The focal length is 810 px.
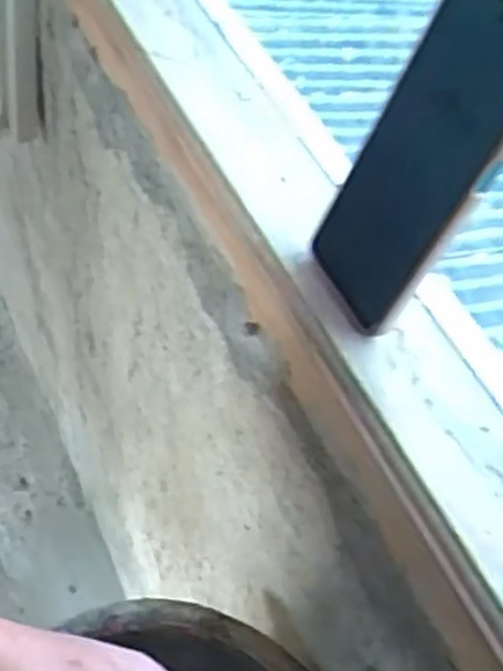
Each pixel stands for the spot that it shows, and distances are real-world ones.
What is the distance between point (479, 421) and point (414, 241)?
99 millimetres

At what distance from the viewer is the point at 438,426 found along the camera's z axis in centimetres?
42.5

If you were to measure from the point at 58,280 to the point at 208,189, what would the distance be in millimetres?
611

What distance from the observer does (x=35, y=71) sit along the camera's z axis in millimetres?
888

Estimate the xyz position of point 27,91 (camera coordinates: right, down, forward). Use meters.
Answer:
(-0.250, -0.267, 0.923)

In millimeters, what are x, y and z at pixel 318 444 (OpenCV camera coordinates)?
(39, 65, 476)

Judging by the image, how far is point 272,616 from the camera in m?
0.641

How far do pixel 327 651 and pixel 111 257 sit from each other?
0.455 meters

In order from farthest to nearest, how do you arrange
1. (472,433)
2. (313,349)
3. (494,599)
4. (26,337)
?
(26,337) > (313,349) > (472,433) > (494,599)

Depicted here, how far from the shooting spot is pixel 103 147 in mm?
729

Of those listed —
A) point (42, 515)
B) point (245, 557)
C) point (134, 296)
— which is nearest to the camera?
point (245, 557)

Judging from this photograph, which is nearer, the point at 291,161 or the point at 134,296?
the point at 291,161

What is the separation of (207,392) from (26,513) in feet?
2.979

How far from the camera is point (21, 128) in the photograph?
0.925m

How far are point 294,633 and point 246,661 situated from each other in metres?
0.062

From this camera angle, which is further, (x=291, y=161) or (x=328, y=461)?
(x=291, y=161)

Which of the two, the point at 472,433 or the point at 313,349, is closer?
the point at 472,433

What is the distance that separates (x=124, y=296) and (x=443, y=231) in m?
0.452

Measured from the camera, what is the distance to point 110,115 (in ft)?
2.257

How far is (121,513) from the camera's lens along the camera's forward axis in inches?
43.65

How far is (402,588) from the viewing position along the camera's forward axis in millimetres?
422

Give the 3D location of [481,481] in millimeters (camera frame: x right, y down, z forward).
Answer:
(114, 73, 406)

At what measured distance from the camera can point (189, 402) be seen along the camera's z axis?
700 mm
